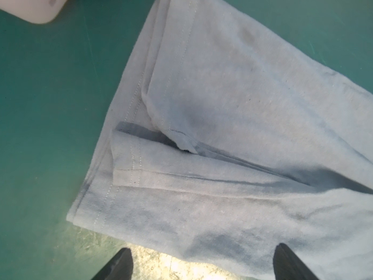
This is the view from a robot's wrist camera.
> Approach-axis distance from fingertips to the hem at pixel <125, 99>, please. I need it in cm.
10 cm
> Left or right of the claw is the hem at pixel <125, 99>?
left
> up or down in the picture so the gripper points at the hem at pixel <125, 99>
up
